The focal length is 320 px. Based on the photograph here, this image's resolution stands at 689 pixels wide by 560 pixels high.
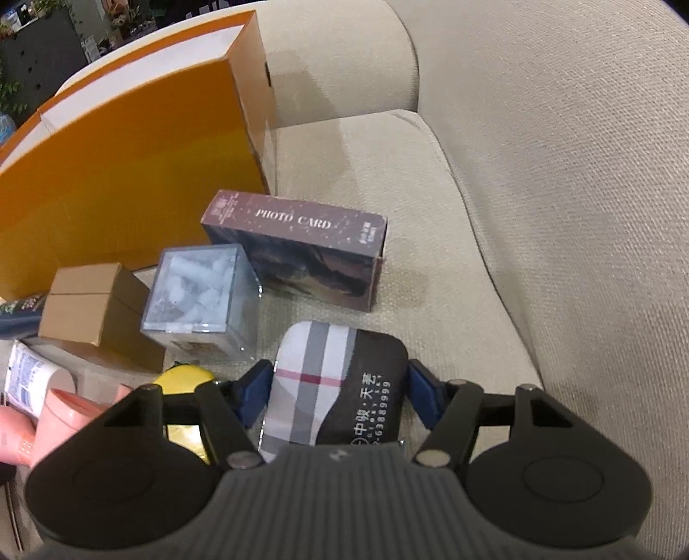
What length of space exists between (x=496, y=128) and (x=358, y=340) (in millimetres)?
183

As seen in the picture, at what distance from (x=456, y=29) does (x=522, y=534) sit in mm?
344

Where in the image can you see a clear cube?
(201, 297)

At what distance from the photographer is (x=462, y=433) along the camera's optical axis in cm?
6.6

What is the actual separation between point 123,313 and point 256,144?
10.6 cm

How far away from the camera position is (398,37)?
0.989ft

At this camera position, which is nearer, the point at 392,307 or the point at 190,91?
the point at 190,91

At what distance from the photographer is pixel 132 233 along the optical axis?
0.158 m

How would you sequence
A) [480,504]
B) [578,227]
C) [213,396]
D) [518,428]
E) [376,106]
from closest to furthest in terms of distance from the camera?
[480,504] → [518,428] → [213,396] → [578,227] → [376,106]

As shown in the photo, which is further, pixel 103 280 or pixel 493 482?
pixel 103 280

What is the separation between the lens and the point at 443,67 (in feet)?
0.814

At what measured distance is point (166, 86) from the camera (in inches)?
3.91

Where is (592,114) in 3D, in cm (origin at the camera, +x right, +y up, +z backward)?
(13.3, 9.4, -11.2)

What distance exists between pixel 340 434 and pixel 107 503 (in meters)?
0.093

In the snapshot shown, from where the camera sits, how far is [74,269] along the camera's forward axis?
0.400 ft

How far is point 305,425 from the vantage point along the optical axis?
0.392 feet

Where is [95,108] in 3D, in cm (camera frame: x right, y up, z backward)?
(-11.0, 8.2, -9.4)

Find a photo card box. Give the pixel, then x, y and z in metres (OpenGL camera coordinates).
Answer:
(301, 253), at (-0.017, 0.016, -0.137)

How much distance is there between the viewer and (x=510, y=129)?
0.179 meters
